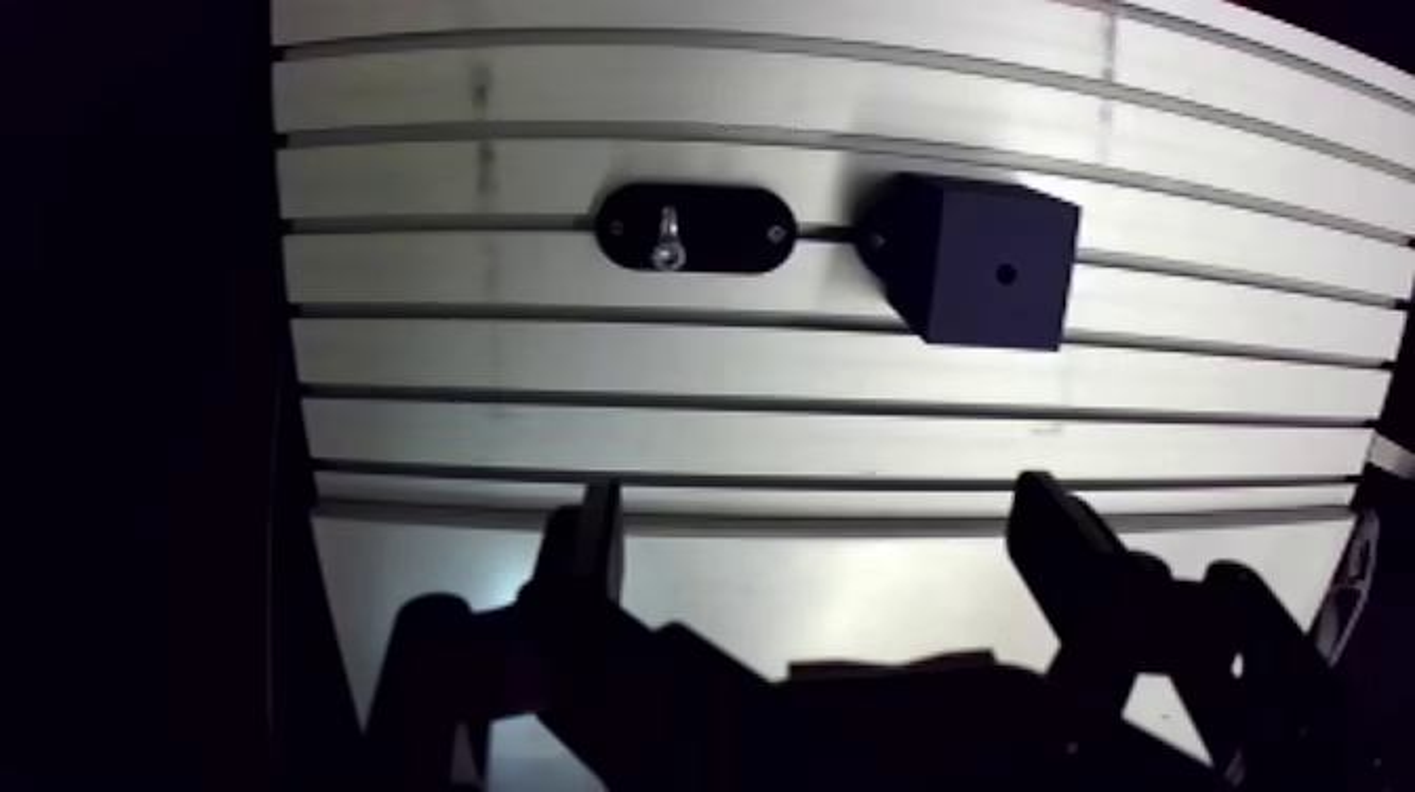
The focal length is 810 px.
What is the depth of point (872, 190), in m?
0.414
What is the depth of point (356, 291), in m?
0.430
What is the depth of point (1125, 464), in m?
0.479
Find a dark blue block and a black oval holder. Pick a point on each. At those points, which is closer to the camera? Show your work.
Dark blue block: at (973, 264), depth ≈ 35.7 cm
Black oval holder: at (695, 228), depth ≈ 40.6 cm
Depths: 35.7 < 40.6
Answer: dark blue block
